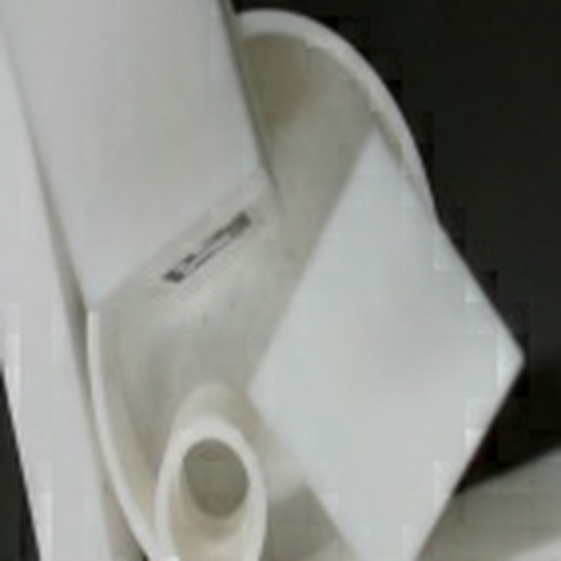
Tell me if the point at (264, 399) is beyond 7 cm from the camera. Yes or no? Yes.
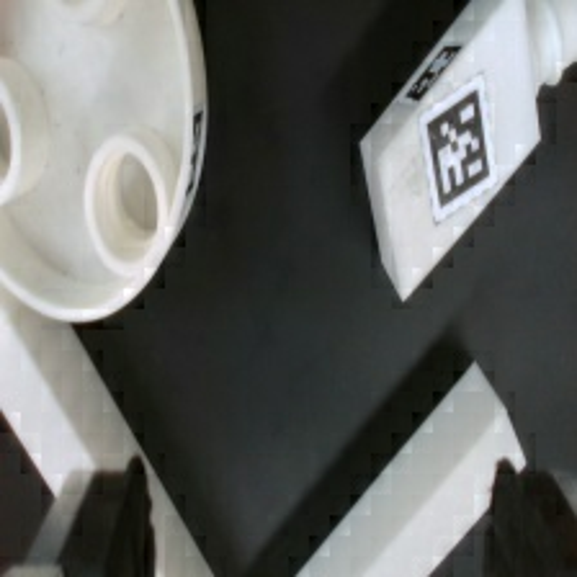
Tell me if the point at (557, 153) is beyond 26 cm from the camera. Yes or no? No.
